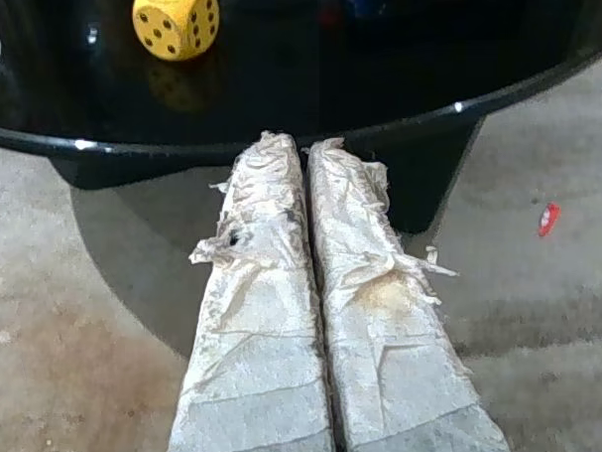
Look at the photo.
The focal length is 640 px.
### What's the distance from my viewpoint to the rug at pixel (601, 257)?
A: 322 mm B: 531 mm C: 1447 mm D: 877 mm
D

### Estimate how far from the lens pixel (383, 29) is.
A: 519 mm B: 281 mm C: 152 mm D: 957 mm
A

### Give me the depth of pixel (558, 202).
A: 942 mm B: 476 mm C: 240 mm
A

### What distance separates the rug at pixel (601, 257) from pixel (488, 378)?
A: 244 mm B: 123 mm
A

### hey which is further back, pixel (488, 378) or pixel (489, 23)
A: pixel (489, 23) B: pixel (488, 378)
B

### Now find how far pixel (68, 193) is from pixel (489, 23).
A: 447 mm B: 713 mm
B

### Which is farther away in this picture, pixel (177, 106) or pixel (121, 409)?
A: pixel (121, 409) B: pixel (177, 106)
A

